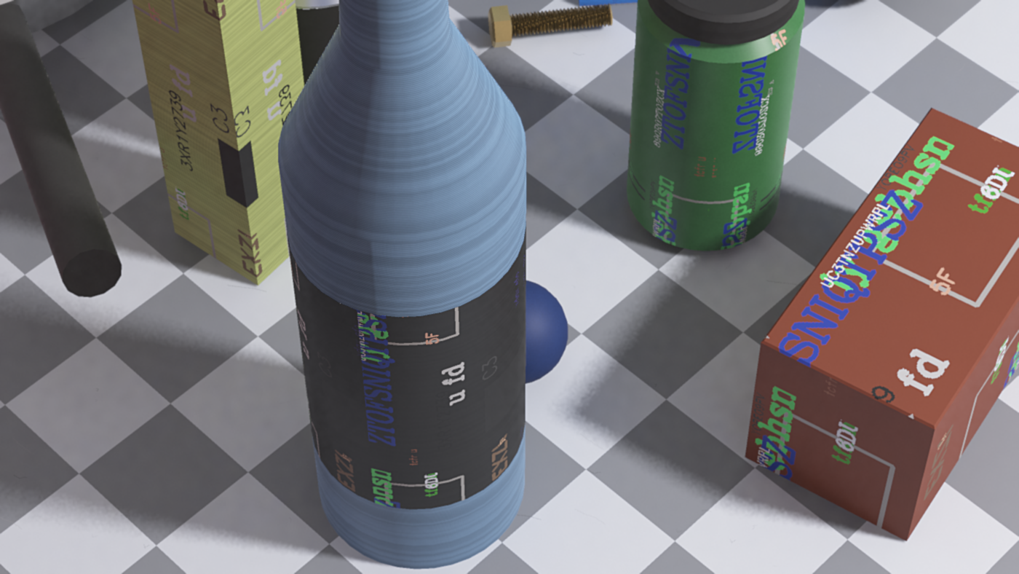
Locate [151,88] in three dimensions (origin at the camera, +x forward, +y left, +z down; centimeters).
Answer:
(85.9, 13.3, -7.3)

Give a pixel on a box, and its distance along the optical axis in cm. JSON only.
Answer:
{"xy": [898, 332], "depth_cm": 80.5}

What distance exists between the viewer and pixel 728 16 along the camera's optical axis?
2.678ft

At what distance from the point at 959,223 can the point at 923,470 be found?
9.4 cm

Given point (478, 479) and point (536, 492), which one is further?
point (536, 492)

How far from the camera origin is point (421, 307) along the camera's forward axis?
71.1 centimetres

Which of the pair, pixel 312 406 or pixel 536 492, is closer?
pixel 312 406

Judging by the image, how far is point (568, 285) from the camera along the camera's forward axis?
35.87 inches

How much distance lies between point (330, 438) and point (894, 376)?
19.4cm

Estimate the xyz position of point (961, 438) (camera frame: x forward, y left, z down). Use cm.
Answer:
(84.3, -16.4, 5.5)

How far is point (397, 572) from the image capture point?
2.727ft

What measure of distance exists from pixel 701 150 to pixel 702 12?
68 millimetres

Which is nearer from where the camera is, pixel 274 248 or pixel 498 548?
pixel 498 548

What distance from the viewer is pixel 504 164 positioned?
69.3cm

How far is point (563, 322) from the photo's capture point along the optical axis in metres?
0.865

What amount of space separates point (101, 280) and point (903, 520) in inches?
11.84

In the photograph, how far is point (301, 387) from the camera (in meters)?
0.881

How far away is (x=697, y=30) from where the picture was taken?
0.822 metres
